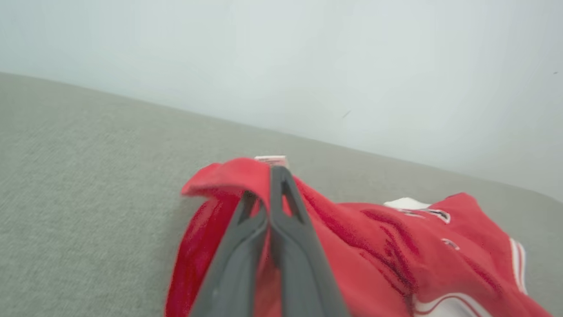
Report the depth value at the spot at (74, 233). Use millimeters. Answer in JSON.
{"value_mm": 210}

Which sits in front relative to the camera, the spot at (297, 167) or the spot at (474, 10)? Answer in JSON.
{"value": "spot at (297, 167)"}

In this photo, does the spot at (471, 6) lie less than 800 millimeters from the point the shot was taken from? Answer in JSON.
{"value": true}

